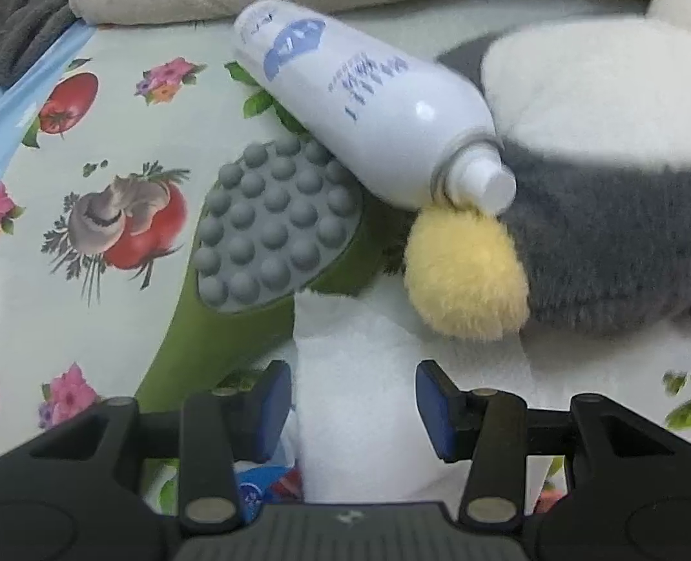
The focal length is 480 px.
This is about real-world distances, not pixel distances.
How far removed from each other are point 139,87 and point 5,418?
0.270 m

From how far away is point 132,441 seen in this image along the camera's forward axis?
7.7 cm

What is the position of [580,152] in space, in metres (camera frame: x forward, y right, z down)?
(0.145, 0.080, -0.043)

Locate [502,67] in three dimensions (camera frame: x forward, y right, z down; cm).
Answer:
(16.4, 6.0, -8.1)

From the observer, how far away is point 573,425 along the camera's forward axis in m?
0.082

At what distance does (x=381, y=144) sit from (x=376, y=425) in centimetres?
12.3

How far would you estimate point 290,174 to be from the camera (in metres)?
0.229

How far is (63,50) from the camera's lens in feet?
1.286

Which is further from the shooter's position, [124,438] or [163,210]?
[163,210]

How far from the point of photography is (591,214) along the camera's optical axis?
14.5cm

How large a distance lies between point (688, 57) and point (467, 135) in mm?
110

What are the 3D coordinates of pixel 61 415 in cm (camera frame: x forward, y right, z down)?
(24.9, -17.4, 8.5)

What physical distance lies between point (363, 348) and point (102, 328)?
16.2cm

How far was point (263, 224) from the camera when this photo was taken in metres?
0.222

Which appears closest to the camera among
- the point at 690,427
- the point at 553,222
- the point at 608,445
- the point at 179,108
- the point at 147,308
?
the point at 608,445

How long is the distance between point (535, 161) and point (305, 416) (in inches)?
5.84

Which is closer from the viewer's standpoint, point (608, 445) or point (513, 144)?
point (608, 445)

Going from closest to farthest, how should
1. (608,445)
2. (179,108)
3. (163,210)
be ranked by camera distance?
(608,445)
(163,210)
(179,108)

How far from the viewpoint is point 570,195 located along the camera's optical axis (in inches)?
5.75

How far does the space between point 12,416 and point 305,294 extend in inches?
8.73

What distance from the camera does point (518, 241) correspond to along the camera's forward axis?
15.0cm

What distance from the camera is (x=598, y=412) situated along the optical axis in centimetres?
8.2

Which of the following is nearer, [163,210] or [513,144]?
[513,144]
